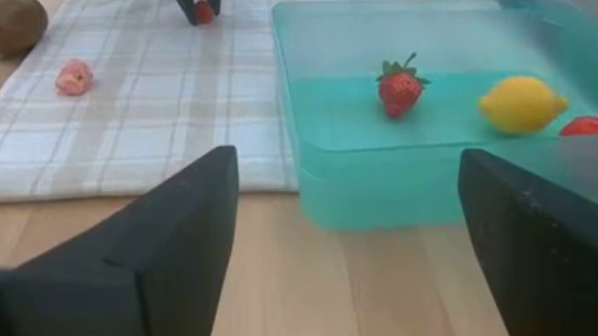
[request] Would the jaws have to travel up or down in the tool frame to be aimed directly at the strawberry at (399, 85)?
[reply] Down
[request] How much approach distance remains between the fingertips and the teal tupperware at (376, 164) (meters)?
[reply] About 0.136m
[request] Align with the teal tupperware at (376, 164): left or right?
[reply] Right
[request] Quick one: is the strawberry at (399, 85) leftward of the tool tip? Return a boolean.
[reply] False
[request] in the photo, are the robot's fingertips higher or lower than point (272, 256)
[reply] Higher
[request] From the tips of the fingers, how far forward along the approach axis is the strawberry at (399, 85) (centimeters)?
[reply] About 26.3cm
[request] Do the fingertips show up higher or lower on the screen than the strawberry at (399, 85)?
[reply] Lower
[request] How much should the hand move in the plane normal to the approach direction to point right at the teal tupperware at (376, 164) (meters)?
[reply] Right 0.031m; down 0.068m
